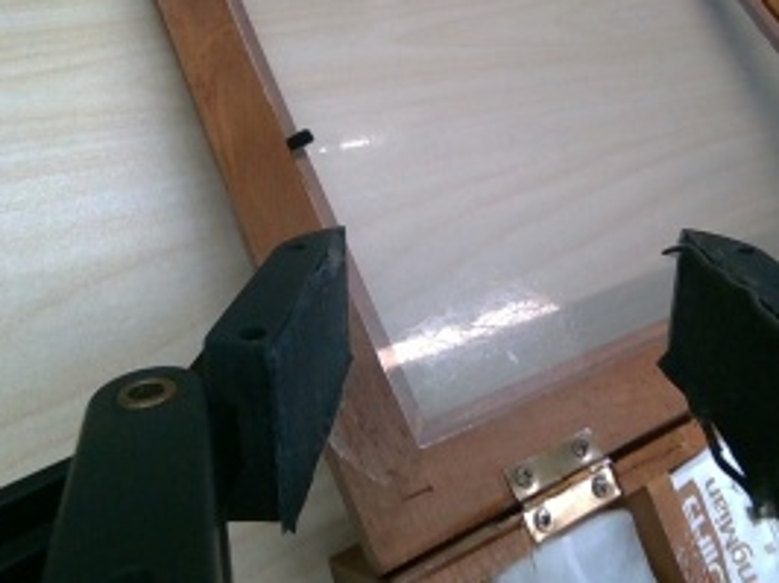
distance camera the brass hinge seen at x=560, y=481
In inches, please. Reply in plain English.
From the lens, the brass hinge seen at x=560, y=481 is about 5.4 in away.
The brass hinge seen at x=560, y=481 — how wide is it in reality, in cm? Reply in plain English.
The true width of the brass hinge seen at x=560, y=481 is 1.5 cm.
